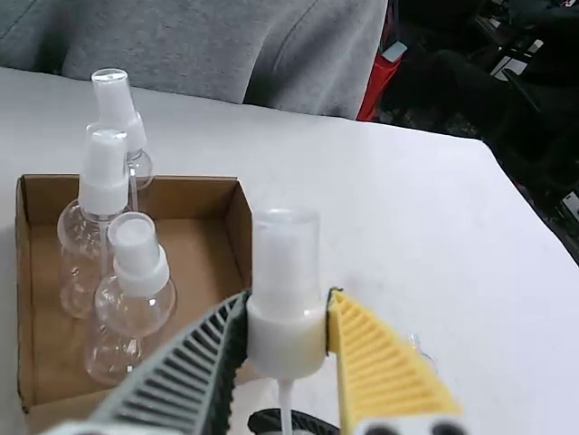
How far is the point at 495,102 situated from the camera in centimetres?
153.9

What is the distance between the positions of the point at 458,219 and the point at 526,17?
137.6 cm

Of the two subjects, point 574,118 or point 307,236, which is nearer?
point 307,236

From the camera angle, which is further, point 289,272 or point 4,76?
point 4,76

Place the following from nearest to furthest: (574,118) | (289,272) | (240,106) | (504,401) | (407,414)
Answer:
(407,414) < (289,272) < (504,401) < (240,106) < (574,118)

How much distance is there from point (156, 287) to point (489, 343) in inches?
14.18

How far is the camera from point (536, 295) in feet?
1.640

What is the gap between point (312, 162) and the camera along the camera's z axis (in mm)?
489

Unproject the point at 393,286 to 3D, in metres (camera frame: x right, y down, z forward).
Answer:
(0.105, 0.068, 0.414)

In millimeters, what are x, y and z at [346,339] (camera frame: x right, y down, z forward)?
(14, 29, 100)

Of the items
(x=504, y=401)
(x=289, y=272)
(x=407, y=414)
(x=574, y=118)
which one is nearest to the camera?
(x=407, y=414)

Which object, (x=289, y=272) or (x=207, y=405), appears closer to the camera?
(x=207, y=405)

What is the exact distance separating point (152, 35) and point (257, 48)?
10.6 centimetres

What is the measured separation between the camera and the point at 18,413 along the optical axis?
0.236 meters

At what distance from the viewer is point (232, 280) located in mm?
340

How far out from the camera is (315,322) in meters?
0.110

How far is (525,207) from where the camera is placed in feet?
2.062

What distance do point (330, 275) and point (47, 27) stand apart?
0.349 m

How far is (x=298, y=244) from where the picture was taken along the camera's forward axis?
0.108 metres

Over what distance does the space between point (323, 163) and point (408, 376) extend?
0.422 m

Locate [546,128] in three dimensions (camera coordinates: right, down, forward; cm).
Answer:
(87.7, -31.0, 140.0)

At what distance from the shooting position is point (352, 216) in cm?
45.7

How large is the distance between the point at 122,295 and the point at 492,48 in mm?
1859
